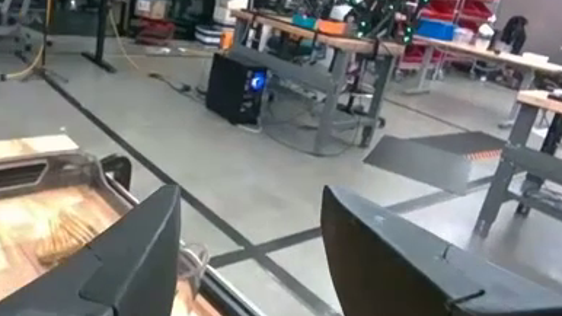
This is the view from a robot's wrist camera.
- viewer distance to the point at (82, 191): 65 centimeters
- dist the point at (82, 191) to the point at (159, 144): 243 centimeters
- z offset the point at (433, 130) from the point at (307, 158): 122 centimeters
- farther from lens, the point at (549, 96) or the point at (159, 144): The point at (159, 144)
